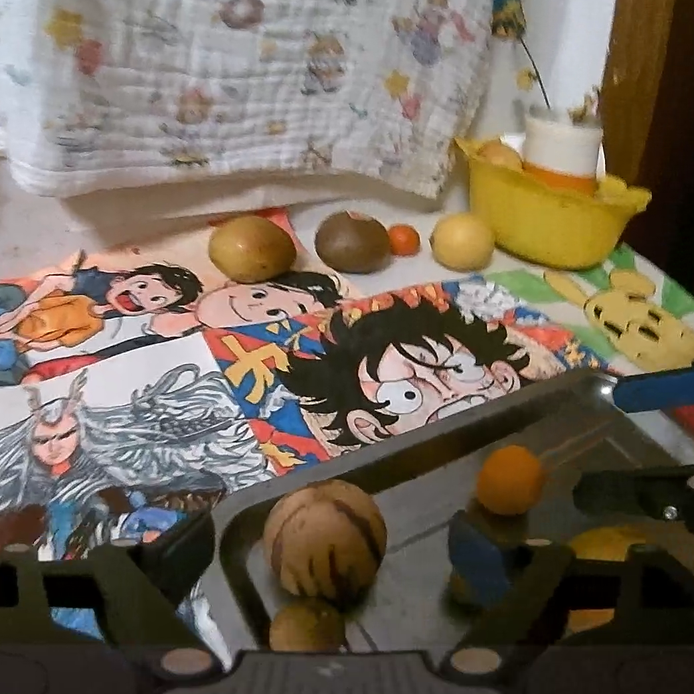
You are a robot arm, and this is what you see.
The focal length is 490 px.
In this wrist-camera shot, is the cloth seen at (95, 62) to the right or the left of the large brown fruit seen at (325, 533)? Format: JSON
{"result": "left"}
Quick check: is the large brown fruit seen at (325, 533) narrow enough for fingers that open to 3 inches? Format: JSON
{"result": true}
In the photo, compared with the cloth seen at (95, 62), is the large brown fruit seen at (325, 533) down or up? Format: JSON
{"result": "down"}
